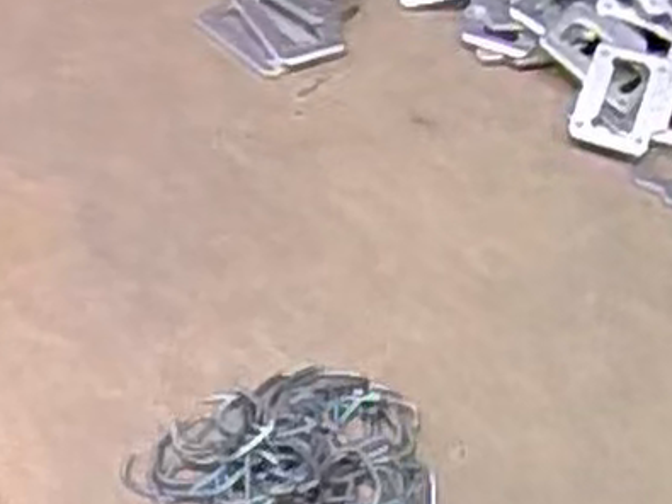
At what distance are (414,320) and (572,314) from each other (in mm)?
59

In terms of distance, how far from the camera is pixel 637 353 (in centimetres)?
44.7

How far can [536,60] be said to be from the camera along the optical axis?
54.8 centimetres

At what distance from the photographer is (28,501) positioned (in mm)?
385

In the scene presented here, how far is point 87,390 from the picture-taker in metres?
0.42

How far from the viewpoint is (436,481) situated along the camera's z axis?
15.87 inches

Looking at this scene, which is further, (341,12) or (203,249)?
(341,12)

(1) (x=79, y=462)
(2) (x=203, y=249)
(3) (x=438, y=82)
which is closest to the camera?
(1) (x=79, y=462)

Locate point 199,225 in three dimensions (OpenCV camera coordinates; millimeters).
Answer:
(-51, -10, 470)

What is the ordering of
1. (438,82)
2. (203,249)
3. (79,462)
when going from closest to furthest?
(79,462), (203,249), (438,82)

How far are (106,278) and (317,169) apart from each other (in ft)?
0.31

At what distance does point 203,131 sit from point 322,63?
0.217ft

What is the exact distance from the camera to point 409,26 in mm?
564

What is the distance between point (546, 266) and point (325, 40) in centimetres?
15.2

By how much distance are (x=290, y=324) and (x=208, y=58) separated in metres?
0.15

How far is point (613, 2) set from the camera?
0.55m

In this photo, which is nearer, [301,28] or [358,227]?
[358,227]

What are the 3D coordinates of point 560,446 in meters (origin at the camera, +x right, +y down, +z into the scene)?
(0.075, 0.065, 0.416)

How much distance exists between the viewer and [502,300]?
0.46m

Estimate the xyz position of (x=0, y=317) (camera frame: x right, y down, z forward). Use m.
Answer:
(-0.115, 0.022, 0.436)

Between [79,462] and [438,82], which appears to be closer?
[79,462]

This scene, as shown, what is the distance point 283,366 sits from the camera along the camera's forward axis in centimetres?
42.9

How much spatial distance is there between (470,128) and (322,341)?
13.3cm
